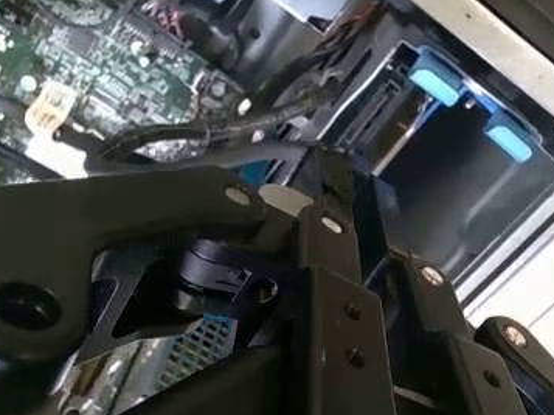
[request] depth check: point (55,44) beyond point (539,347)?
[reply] yes
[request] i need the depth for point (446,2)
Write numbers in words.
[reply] one hundred sixty-four millimetres
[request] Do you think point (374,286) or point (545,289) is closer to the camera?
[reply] point (374,286)
